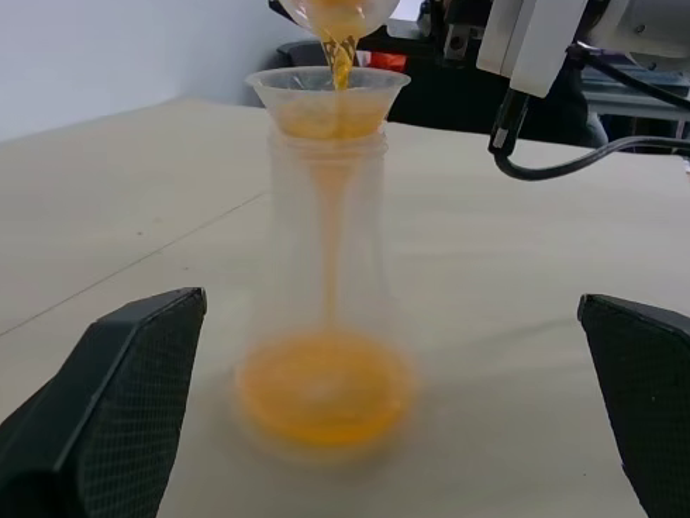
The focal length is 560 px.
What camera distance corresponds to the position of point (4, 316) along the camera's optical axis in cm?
31.9

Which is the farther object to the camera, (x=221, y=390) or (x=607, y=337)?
(x=221, y=390)

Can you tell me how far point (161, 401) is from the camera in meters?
0.08

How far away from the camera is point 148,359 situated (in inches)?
2.94

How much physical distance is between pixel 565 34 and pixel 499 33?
0.02 meters

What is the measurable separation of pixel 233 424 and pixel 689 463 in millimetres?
198

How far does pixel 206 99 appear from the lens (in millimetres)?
874

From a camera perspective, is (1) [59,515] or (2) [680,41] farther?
(2) [680,41]

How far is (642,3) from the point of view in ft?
0.70

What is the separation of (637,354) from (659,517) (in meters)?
0.02

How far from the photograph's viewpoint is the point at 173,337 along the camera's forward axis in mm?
85

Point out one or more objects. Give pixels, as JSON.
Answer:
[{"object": "table", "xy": [75, 216]}]

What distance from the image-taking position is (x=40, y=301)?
0.33m

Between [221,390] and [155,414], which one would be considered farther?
[221,390]

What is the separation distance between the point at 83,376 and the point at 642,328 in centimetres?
7.7

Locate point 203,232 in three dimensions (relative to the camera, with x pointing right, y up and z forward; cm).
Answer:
(-10.8, 2.0, 42.9)

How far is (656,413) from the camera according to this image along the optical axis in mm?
75

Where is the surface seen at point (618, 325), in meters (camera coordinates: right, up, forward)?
(0.044, -0.011, 0.088)
